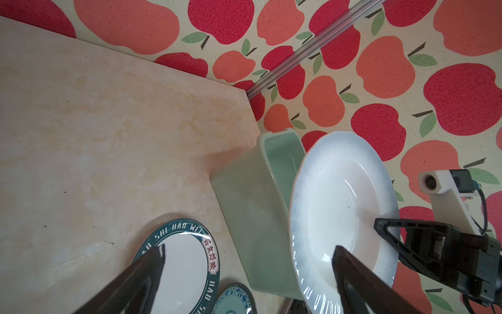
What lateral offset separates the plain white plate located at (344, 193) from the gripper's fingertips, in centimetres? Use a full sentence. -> The lateral offset of the plain white plate located at (344, 193) from the gripper fingertips is 13.7 cm right.
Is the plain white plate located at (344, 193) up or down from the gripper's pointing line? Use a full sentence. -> To aim directly at the plain white plate located at (344, 193), the end effector must shift, in its own frame, down.
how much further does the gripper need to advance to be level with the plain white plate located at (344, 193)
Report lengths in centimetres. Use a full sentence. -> Depth-wise, along the approach, the plain white plate located at (344, 193) lies in front of the fingers by 13.5 cm.
